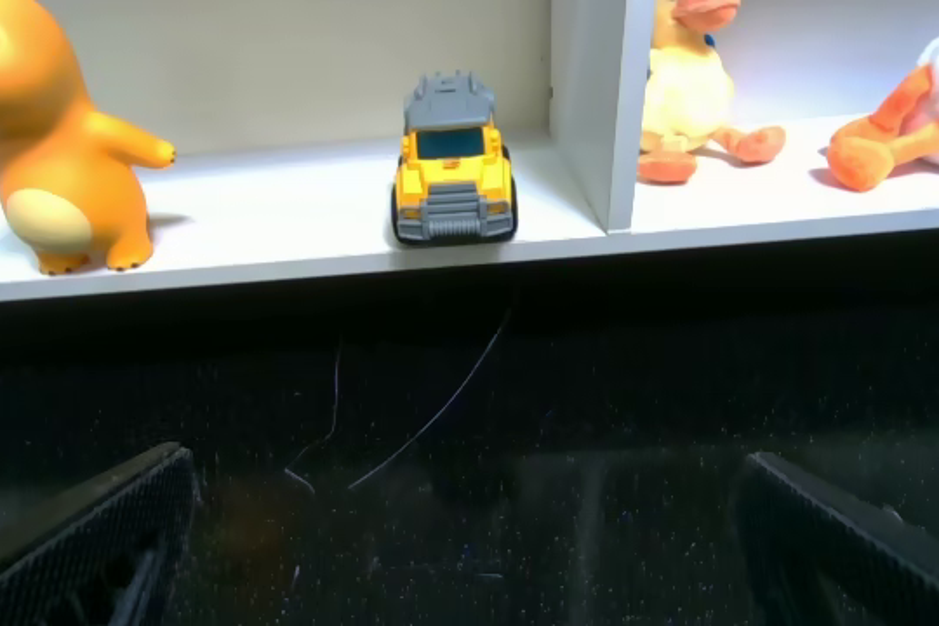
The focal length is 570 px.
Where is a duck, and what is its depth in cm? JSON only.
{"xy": [691, 86], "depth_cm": 34.0}
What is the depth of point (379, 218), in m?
0.335
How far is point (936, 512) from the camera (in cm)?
25.6
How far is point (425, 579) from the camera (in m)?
0.247
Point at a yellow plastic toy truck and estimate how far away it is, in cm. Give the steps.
Pixel: (454, 207)
Edge pixels: (401, 161), (509, 155)
Size in the image = √((509 - 401)² + (161 - 155)²) = 108 px
Real size ≈ 5.7 cm
Distance = focal length · real size / size in the image = 570 · 5.7 / 108 = 30.1 cm
